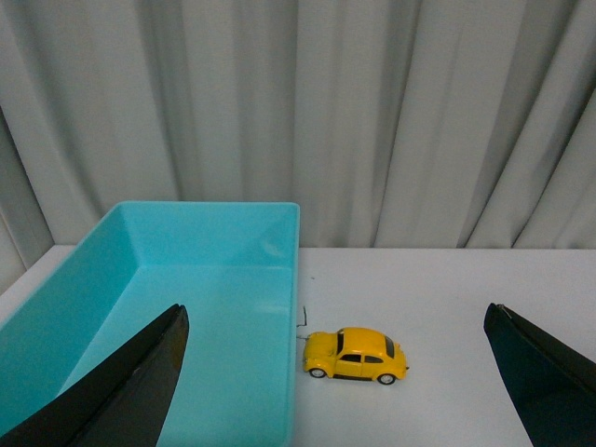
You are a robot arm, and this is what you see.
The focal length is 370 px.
(1) Estimate how far the yellow beetle toy @ (354, 355) sits to the left or right of the gripper tips. No need to be exact.
Solution: Something like 2 in right.
(2) How far is the yellow beetle toy @ (354, 355) beyond where the jaws currently end, along the gripper axis? No need to be exact.
Solution: The yellow beetle toy @ (354, 355): 7 in.
(3) Please tell me how far I should go up or down in the gripper frame to center on the yellow beetle toy @ (354, 355). No need to be exact.
Solution: Offset is 9 in down.
